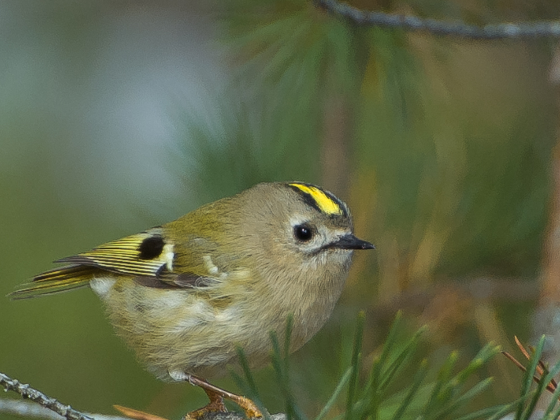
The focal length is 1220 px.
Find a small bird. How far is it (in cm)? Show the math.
Pixel: (220, 280)
Edge pixels: (13, 296), (368, 242)
Apparent size = sqrt((368 - 13)**2 + (296 - 242)**2) = 359 px
Physical size ~ 8.4 cm
Depth = focal length * physical size / apparent size = 1220 * 8.4 / 359 = 28.5 cm
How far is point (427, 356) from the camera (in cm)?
34.3
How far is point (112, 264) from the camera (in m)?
0.296
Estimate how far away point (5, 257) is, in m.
0.392
